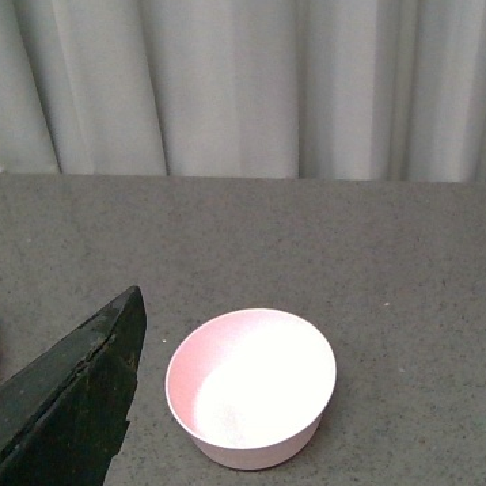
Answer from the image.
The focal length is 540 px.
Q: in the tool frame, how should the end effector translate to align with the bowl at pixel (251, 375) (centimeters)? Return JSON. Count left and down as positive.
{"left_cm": 5.6, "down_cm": 27.6}
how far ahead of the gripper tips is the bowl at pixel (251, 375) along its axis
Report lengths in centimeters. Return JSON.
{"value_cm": 21.3}
